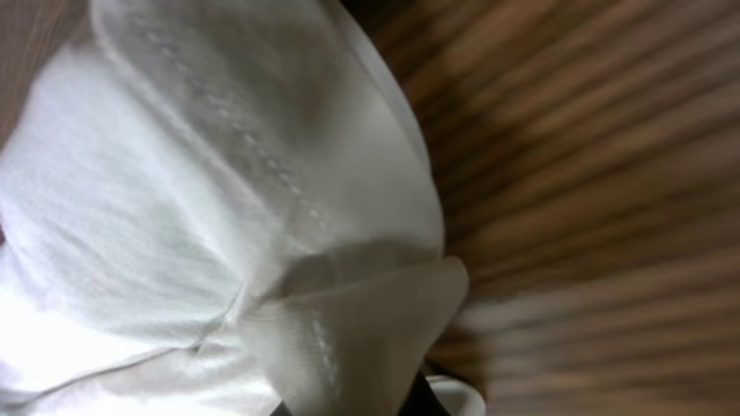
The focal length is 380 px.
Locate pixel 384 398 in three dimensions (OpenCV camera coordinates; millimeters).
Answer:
(3, 31, 60)

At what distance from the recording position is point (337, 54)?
6.1cm

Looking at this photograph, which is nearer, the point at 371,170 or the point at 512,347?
the point at 371,170

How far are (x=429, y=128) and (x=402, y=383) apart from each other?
0.044m

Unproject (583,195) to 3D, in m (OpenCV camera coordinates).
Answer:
(0.036, -0.002, 0.063)

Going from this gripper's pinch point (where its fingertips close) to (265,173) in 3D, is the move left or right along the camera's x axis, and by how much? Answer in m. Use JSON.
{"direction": "left", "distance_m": 0.019}

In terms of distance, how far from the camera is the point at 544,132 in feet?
0.194

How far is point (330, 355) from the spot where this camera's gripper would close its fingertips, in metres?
0.028

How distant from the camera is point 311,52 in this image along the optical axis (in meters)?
0.062

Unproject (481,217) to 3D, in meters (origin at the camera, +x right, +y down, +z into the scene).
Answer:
(0.022, 0.002, 0.072)

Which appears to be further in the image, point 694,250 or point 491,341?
point 491,341

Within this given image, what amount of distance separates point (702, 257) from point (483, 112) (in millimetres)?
44

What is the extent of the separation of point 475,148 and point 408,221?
0.74 inches

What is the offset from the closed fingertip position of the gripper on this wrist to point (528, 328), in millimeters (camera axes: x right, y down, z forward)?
(37, -7, -11)

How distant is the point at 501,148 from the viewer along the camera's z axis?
0.063 m

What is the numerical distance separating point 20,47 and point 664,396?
0.169 meters

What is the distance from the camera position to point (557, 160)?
0.061 metres

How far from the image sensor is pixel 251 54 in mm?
65

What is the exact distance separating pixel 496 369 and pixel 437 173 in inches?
2.28

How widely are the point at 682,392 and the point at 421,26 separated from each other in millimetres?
92

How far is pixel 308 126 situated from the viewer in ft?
0.223

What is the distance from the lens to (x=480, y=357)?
9.5 centimetres

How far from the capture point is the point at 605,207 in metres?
0.062

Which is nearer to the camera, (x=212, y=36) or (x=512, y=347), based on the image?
(x=212, y=36)
